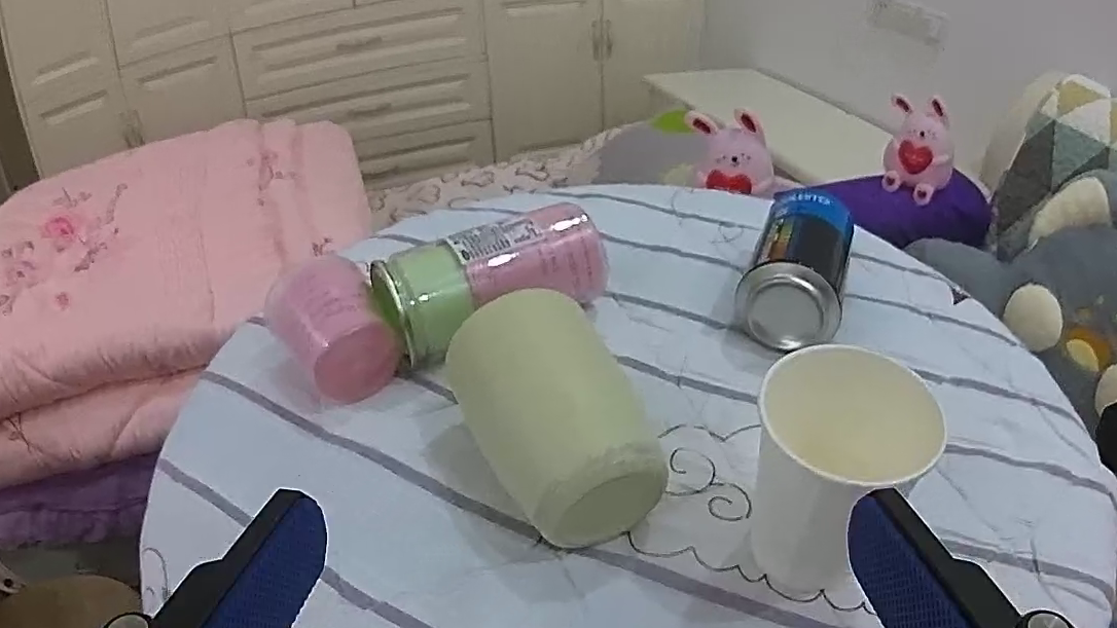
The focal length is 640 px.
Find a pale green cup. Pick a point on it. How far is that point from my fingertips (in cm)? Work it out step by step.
Where the fingertips would meet: pixel (581, 478), depth ~ 13.1 cm
Pale green cup: pixel (553, 413), depth ~ 25.4 cm
Ahead = object depth - fingertip depth = 25.4 - 13.1 = 12.3 cm
Right of the fingertips ~ -1.1 cm
Down from the fingertips ~ 0.6 cm
Total distance = sqrt(ahead**2 + right**2 + down**2) = sqrt(12.3**2 + (-1.1)**2 + 0.6**2) = 12.4 cm
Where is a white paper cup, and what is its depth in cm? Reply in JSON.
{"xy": [851, 422], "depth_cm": 23.9}
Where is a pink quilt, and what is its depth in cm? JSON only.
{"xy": [57, 347], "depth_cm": 62.3}
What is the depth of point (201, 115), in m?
1.638
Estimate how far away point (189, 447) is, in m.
0.312
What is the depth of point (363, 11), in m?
1.677
